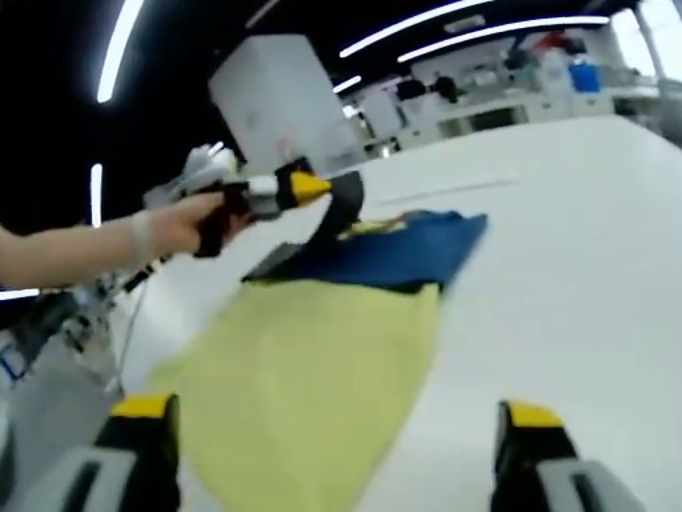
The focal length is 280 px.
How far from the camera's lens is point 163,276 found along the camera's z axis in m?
1.149

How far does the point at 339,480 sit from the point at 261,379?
0.139 m

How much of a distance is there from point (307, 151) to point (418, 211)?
2.672 metres

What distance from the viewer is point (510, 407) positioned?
8.2 cm

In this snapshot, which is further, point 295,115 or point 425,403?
point 295,115

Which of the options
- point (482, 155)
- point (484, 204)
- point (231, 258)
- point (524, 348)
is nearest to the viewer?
point (524, 348)

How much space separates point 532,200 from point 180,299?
77.3 centimetres

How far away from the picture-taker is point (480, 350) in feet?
0.570

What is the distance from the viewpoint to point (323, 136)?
9.814 ft

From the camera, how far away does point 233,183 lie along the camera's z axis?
30.7 centimetres

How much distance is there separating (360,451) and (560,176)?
47.2 centimetres

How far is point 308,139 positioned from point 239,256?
2.484 metres

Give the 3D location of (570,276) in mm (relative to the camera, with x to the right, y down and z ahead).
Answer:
(198, 15, 180)

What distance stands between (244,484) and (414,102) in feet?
8.761

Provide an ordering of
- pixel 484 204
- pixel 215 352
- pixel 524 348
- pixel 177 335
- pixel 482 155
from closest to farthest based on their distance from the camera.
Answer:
pixel 524 348 < pixel 215 352 < pixel 484 204 < pixel 177 335 < pixel 482 155

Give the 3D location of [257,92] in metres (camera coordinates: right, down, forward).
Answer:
(-0.925, -1.872, 2.683)

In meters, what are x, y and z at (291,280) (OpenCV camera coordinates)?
(-0.075, 0.037, 0.415)

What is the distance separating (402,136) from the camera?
230.9 cm

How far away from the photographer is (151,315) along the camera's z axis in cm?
64.9

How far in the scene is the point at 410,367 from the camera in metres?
0.186

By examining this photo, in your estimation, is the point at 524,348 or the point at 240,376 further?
the point at 240,376

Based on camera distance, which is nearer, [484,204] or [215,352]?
[215,352]

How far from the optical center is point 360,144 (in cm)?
265.2
